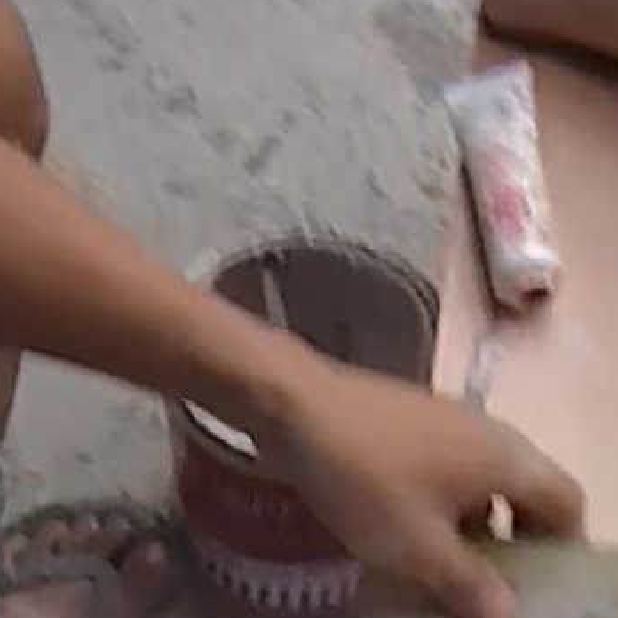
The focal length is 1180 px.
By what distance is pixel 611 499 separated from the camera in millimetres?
540

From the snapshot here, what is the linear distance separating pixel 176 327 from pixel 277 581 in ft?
1.290

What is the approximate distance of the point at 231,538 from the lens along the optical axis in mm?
726

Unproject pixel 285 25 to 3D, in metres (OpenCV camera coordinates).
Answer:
(-0.023, -0.262, 1.150)

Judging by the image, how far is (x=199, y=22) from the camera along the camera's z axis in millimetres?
1131

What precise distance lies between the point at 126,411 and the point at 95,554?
0.485 feet

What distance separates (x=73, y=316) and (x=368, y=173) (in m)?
0.632

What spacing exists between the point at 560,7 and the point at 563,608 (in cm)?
37.7

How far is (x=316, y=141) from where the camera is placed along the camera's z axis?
1.055 meters

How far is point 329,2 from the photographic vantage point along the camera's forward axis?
118.9cm

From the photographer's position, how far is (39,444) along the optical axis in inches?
34.37

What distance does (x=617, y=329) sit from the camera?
23.66 inches

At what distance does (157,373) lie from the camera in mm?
427

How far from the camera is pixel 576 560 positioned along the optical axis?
473 millimetres

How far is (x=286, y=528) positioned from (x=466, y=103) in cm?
26.5

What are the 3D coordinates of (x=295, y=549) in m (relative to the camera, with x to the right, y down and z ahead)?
(-0.008, 0.147, 0.711)

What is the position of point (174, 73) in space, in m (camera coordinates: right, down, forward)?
(-0.119, -0.206, 1.083)
